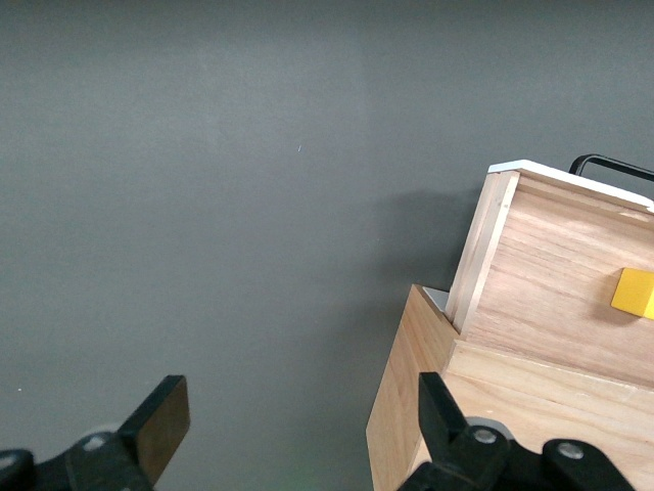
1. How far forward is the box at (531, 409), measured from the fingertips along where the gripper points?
Approx. 222 mm.
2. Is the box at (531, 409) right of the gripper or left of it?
Right.
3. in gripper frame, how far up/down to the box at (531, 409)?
Down by 118 mm.
